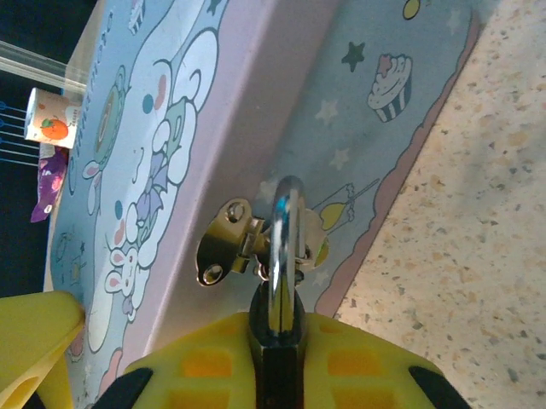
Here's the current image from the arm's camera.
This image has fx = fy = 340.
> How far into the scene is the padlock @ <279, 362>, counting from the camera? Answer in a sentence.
The padlock @ <279, 362> sits about 7 centimeters away.
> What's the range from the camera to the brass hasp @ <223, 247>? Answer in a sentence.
It's roughly 8 centimeters from the lens.
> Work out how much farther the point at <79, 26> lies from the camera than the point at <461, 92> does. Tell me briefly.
52 centimeters behind.
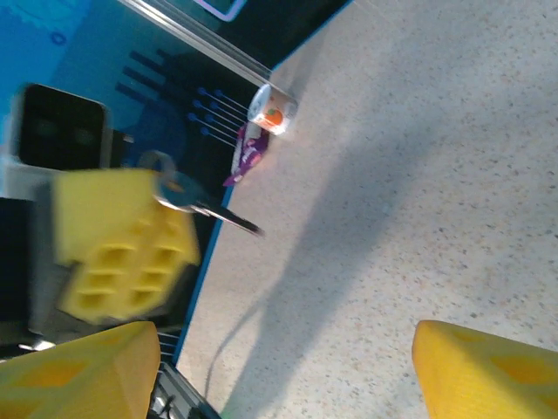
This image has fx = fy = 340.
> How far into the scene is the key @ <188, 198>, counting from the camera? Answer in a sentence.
The key @ <188, 198> sits about 12 centimeters away.
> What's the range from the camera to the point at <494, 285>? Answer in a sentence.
It's roughly 23 centimeters from the lens.
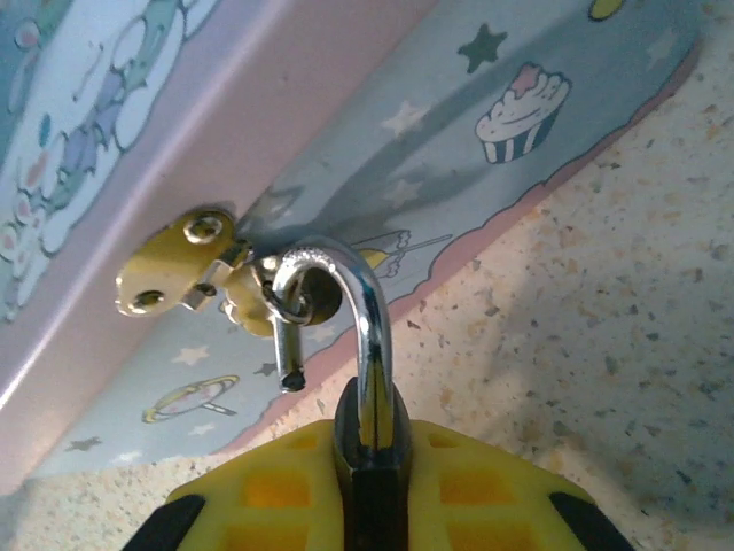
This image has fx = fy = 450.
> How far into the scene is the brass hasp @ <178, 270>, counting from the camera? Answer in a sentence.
The brass hasp @ <178, 270> sits about 7 centimeters away.
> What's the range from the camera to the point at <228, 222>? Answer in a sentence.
It's roughly 7 centimeters from the lens.
